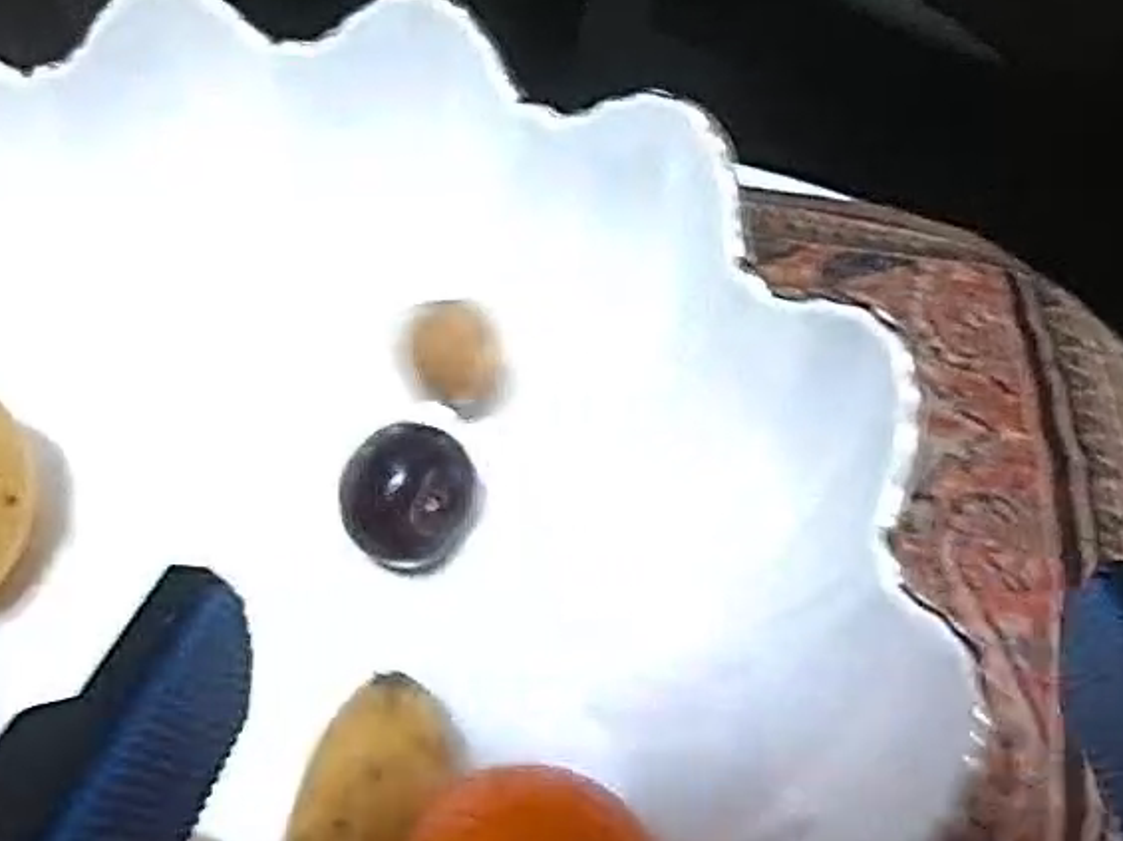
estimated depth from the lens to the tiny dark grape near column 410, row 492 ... 22.6cm
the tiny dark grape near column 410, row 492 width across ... 2.6cm
